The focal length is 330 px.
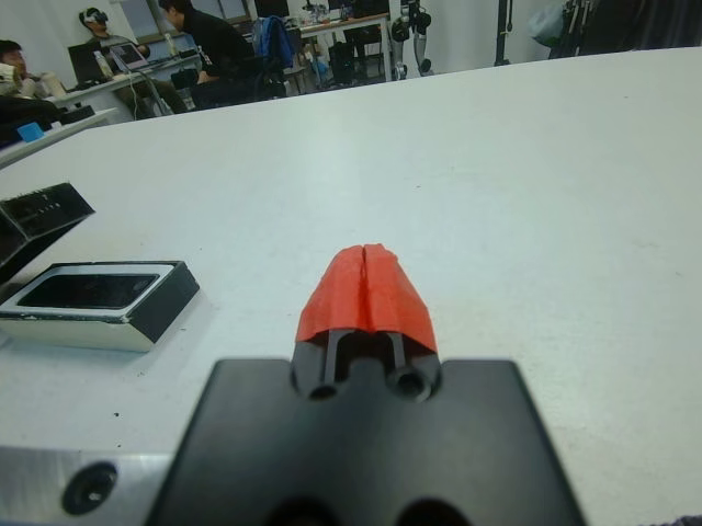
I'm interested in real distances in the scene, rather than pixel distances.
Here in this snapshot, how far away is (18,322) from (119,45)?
2.75 metres

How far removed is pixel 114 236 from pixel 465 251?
0.28m

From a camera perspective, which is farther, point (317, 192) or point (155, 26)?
point (155, 26)

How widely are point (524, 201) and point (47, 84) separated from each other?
2.58 m

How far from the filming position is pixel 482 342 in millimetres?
135

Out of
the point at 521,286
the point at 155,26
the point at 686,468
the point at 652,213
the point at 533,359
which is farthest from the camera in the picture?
the point at 155,26

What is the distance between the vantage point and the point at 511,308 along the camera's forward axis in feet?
0.48

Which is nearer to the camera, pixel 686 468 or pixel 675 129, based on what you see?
pixel 686 468

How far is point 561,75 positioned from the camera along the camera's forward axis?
0.44m

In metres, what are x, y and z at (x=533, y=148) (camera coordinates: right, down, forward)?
(0.143, -0.113, 0.272)

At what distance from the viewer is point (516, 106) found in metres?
0.36

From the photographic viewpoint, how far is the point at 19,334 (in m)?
0.18

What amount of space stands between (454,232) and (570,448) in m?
0.13

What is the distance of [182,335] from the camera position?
0.17 m

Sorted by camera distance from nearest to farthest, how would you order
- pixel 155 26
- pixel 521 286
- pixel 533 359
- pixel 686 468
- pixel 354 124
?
pixel 686 468 → pixel 533 359 → pixel 521 286 → pixel 354 124 → pixel 155 26

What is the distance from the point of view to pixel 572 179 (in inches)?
8.80

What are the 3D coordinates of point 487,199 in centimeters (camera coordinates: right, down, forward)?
(8.5, -5.7, 22.1)

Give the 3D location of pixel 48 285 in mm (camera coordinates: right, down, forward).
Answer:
(-186, 1, 192)

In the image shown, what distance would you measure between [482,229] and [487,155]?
4.59 inches

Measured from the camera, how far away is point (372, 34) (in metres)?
2.71

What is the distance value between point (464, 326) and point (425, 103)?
391mm

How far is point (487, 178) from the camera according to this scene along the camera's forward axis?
246mm
